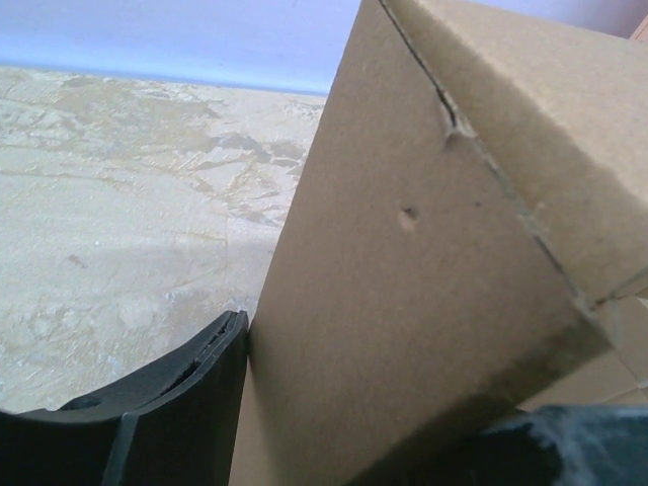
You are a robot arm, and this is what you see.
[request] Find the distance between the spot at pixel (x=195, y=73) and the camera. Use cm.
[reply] 39.7
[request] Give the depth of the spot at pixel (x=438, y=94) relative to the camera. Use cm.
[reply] 6.5
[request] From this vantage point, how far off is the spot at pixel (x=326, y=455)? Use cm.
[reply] 8.5
